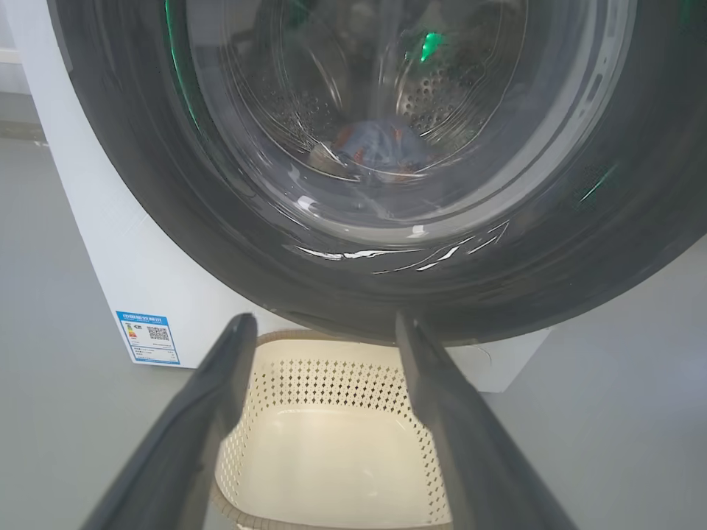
What's the camera depth reading for point (34,386)? A rough figure will do.
481 mm.
depth from camera for point (52,501)
A rough figure will do.
386 mm.
Any idea how far point (665,283) is from point (52,501)? A rough figure will do.
1267 mm.
Any idea how far point (57,240) is from point (34,386)? A rough figure will do.
333 mm.
Is the separation between point (194,341) and the camera under 900 mm? True or false?
True.
Of point (51,174) and point (57,240), which has the smaller depth?
Point (57,240).
200 mm — is point (350,399) closer than that to the camera? True or false?
False.
